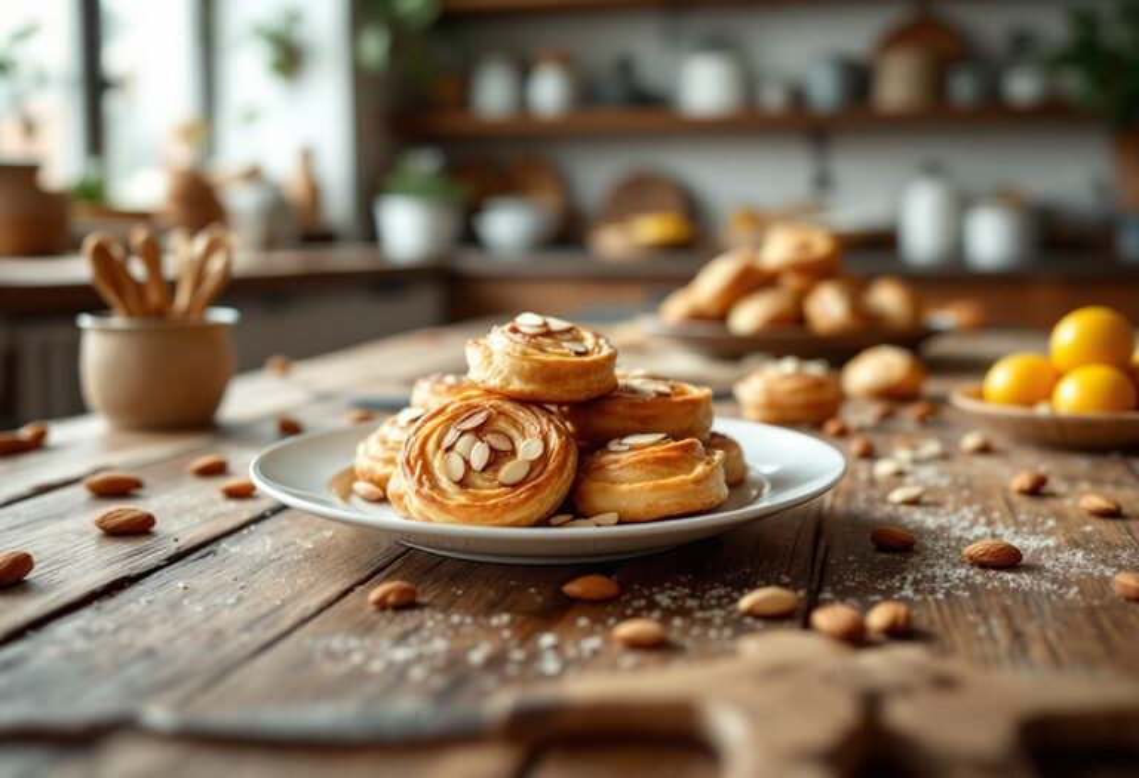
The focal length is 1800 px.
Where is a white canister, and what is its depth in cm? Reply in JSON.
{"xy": [929, 221], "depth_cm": 276.7}
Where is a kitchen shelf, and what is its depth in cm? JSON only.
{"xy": [721, 123], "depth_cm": 298.0}
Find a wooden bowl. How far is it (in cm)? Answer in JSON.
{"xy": [777, 340], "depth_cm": 143.2}
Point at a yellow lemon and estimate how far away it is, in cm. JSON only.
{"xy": [1092, 340], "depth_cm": 114.9}
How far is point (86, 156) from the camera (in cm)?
256.7
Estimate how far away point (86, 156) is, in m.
2.567
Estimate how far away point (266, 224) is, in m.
2.640
